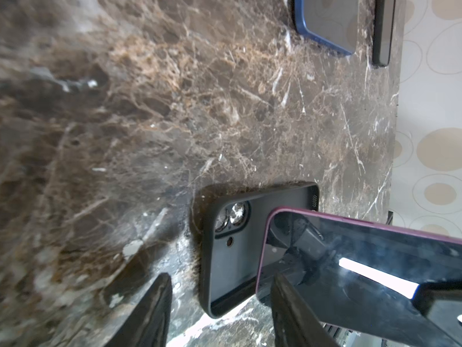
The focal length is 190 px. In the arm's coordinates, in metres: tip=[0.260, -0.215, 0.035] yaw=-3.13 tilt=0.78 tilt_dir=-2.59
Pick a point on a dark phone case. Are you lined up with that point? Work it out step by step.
Dark phone case: at (229, 264)
Going straight down, the gripper lands at: (187, 261)
Error right in the picture ≈ 0.036 m
Error up in the picture ≈ -0.014 m
Picture right, in the arm's axes = (cos(yaw), sin(yaw)) = (cos(-3.13), sin(-3.13)) = (-1.000, -0.012)
Picture up, in the arm's axes = (-sin(yaw), cos(yaw)) = (0.012, -1.000)
Move = error right * picture right + error up * picture up = 0.036 * (-1.000, -0.012) + (-0.014) * (0.012, -1.000) = (-0.036, 0.014) m
Target = tip + move = (0.260, -0.215) + (-0.036, 0.014) = (0.224, -0.201) m
Length of the move = sqrt((-0.036)^2 + 0.014^2) = 0.039 m
Lined up (within 0.02 m)? 0.039 >= 0.02, so no
